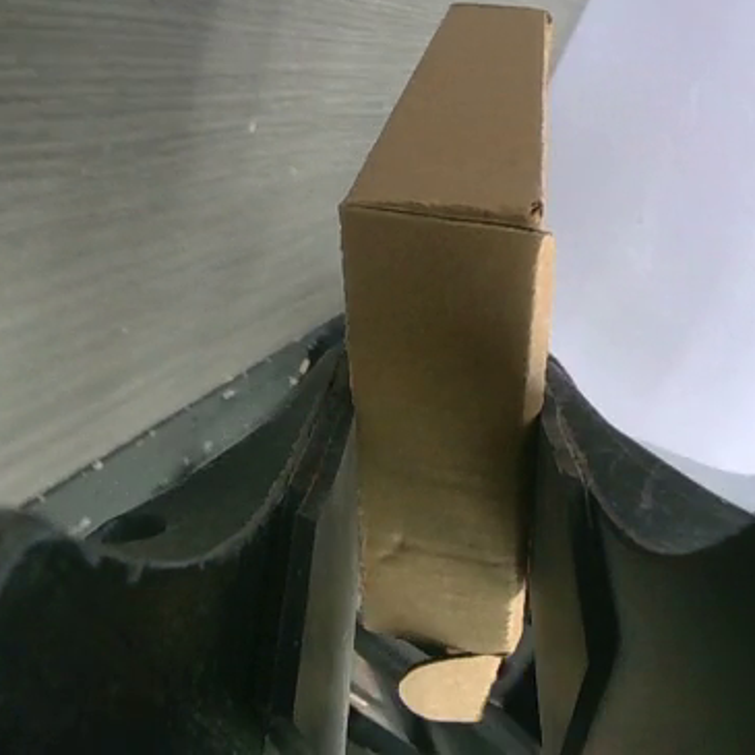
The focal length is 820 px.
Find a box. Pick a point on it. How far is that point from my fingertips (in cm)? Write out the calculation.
Where the fingertips would meet: at (440, 362), depth ≈ 14.9 cm
Box: at (445, 238), depth ≈ 10.3 cm
Forward = object depth - fingertip depth = 10.3 - 14.9 = -4.6 cm
Right of the fingertips ≈ 0.2 cm
Down from the fingertips ≈ -2.1 cm
Distance = sqrt(forward^2 + right^2 + down^2) = sqrt((-4.6)^2 + 0.2^2 + (-2.1)^2) = 5.1 cm
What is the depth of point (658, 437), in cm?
81.5
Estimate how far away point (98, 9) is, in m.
0.179
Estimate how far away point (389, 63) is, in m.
0.359
